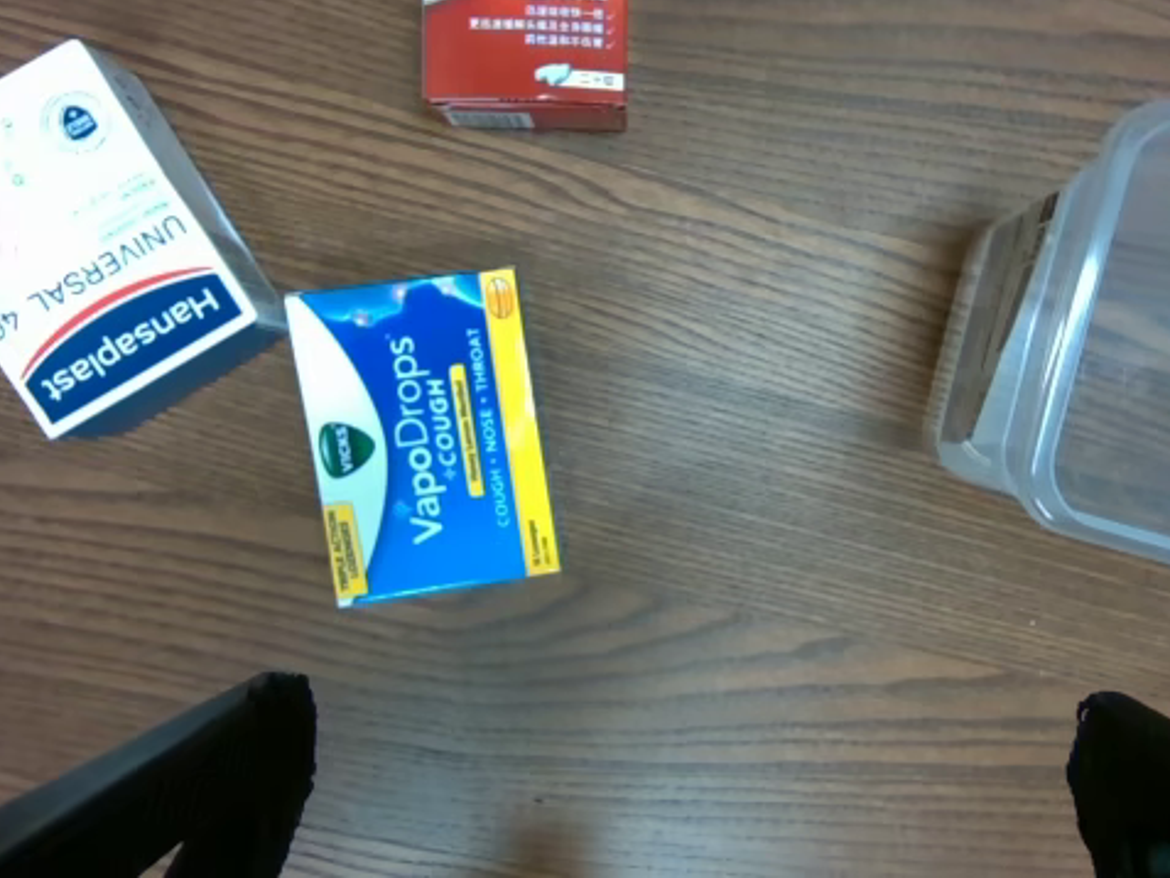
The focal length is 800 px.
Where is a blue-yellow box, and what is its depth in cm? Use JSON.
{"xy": [410, 351], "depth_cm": 27.9}
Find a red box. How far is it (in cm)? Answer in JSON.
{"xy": [526, 52], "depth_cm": 27.5}
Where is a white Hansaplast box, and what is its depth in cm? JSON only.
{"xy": [67, 226], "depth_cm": 25.8}
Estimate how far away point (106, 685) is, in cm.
30.2
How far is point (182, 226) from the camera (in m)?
0.26
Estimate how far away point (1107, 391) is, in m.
0.34
